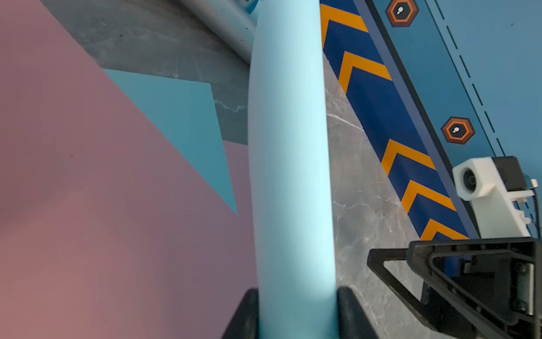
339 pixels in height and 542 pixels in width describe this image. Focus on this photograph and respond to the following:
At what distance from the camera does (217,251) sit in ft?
0.723

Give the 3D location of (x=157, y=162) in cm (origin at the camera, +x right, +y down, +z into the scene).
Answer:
(-7.4, -0.6, 20.6)

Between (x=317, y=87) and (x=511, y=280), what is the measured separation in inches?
8.08

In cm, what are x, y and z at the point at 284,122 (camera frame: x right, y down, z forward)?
(0.4, -1.2, 8.0)

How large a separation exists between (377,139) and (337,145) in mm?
186

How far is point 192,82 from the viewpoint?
0.790 ft

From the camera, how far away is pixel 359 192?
381 millimetres

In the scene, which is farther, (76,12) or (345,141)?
(345,141)

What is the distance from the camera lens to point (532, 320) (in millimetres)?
176

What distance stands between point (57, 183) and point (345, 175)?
11.27 inches

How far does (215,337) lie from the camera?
8.11 inches

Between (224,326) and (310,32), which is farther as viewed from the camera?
(224,326)

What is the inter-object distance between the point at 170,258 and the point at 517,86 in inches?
18.44

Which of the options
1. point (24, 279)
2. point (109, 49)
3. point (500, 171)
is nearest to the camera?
point (24, 279)

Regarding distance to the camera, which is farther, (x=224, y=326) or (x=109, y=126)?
(x=224, y=326)

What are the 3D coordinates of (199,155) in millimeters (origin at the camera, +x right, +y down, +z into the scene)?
(-52, -11, 229)

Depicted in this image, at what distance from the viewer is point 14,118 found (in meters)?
0.160

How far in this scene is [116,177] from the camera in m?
0.187

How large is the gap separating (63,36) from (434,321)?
0.343 metres

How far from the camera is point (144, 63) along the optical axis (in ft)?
0.705

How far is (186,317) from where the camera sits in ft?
0.644

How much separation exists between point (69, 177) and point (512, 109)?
51.0 cm

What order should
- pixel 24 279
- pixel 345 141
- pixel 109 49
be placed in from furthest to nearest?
pixel 345 141
pixel 109 49
pixel 24 279
